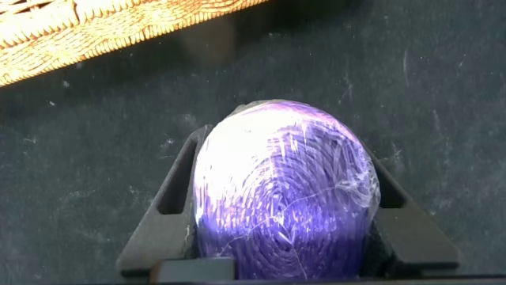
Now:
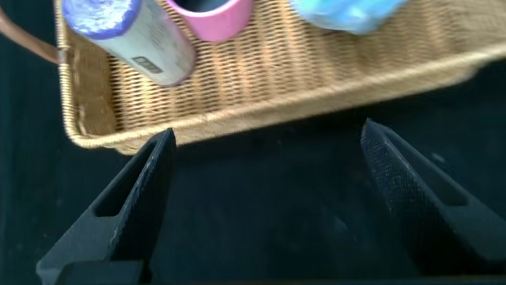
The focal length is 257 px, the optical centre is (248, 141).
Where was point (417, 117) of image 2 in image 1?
[250, 49]
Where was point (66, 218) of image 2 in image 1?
out of view
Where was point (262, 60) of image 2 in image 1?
out of view
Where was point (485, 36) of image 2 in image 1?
out of view
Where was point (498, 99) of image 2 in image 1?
[361, 13]
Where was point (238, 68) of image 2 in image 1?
out of view
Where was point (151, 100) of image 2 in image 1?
out of view
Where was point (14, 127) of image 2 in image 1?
out of view
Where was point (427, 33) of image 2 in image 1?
out of view
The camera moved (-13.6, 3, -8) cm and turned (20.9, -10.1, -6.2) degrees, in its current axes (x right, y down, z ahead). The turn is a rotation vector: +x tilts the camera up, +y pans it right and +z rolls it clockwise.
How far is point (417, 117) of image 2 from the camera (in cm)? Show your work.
Same point in image 1: (250, 49)
Lens distortion: small
Without the rotation = (250, 49) rotated by (-20.9, 10.1, 6.2) degrees = (299, 149)
Parallax in x = 299 − 417 = -118 px
Pixels from centre = 299 − 248 = 51 px
Depth = (focal length × move right − pixels from centre × move ahead) / parallax = (257 × (-13.6) − 51 × (-8)) / (-118) = (-3495.2 − (-408)) / (-118) = -3087.2 / (-118) = 26.2 cm
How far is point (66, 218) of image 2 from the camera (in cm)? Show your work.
Same point in image 1: out of view, so can't triangulate
Estimated depth ≈ 29.0 cm
